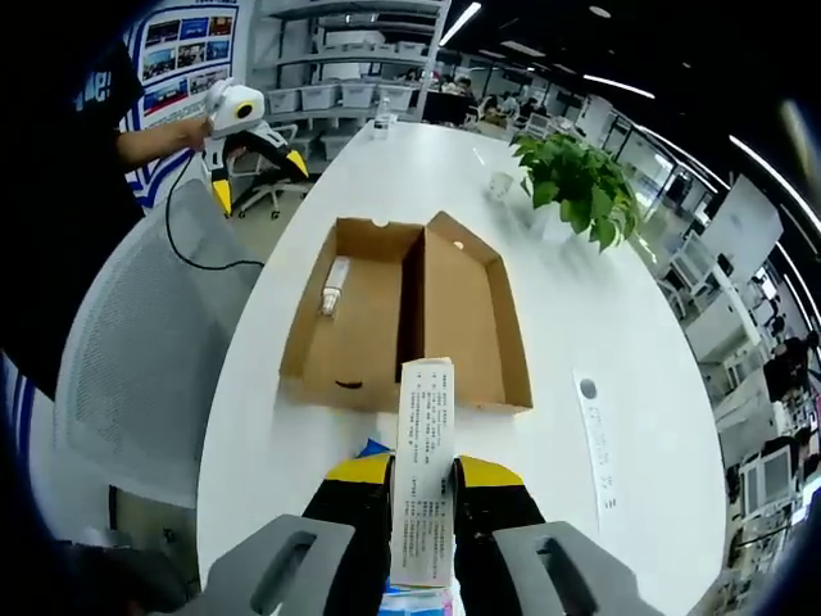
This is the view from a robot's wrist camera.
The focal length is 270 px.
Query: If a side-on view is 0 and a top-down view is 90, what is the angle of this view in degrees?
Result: ~50°.
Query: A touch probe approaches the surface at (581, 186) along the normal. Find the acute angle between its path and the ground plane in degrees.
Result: ~11°.
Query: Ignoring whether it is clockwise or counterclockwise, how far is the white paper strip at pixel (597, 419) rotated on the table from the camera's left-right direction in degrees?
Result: ~90°.
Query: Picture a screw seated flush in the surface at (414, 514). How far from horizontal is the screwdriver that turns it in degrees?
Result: ~69°.
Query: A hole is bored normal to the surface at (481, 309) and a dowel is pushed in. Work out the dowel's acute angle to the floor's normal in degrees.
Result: ~31°.
